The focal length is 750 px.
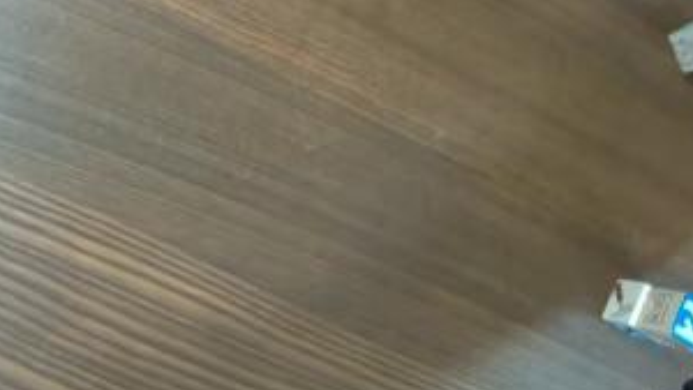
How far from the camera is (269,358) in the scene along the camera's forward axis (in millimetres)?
439

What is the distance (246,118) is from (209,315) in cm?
11.5

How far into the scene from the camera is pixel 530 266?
0.50 m

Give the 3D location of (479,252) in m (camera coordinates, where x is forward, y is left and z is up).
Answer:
(0.486, -0.084, -0.036)

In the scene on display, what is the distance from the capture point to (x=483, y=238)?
19.17 inches

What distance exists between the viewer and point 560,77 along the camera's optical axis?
0.51 meters

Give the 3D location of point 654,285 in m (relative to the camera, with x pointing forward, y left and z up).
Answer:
(0.529, -0.211, -0.061)

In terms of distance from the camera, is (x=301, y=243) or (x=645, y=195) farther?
(x=645, y=195)

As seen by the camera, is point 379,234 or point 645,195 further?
point 645,195

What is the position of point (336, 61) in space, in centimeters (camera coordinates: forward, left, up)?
(45.8, 0.7, 8.2)

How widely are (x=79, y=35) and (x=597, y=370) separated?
39.0 cm

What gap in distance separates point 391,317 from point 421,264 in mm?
38

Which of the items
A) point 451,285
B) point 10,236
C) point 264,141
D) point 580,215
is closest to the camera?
point 10,236

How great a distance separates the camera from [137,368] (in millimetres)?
415

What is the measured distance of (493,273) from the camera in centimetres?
48.9

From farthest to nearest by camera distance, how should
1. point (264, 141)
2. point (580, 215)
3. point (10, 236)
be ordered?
point (580, 215)
point (264, 141)
point (10, 236)

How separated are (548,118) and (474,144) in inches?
2.32

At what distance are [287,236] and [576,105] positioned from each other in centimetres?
22.0

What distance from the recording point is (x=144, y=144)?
419 mm

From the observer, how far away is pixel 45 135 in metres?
0.40

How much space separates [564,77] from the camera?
20.16 inches

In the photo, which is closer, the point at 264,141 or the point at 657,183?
the point at 264,141

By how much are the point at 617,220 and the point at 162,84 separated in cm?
31.7
